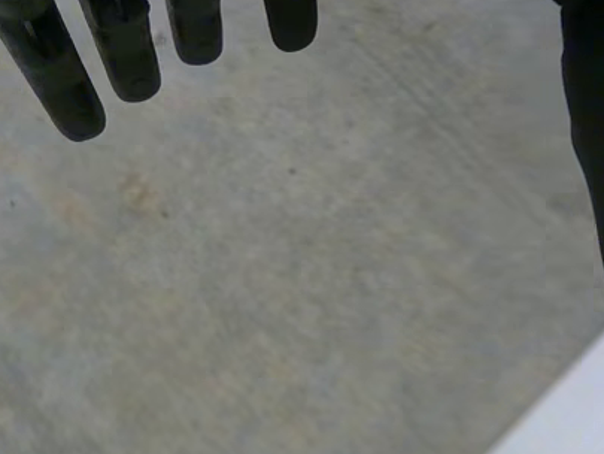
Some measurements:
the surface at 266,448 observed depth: 597 mm
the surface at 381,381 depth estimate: 604 mm
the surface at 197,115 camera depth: 622 mm
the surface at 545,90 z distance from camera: 629 mm
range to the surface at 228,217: 615 mm
